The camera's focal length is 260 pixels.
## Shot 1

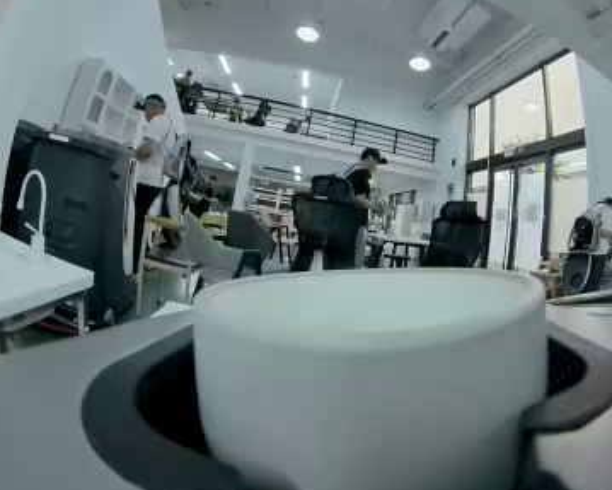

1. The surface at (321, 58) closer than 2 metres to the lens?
no
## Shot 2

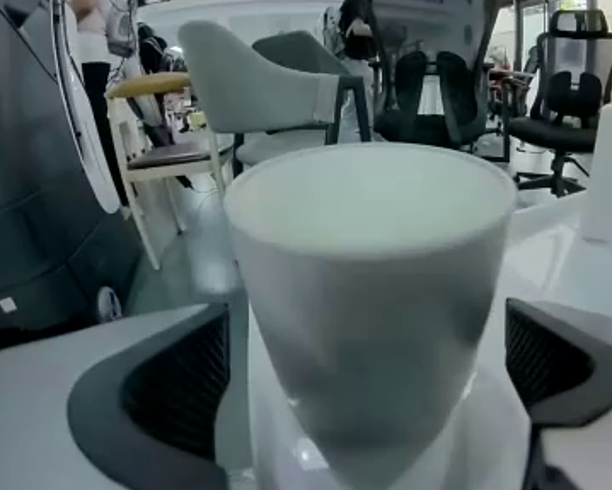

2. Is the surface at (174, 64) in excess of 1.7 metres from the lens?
yes
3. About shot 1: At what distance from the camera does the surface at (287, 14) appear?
4.94 metres
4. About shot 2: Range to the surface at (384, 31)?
0.73 metres
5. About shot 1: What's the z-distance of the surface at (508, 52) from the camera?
3.02 metres
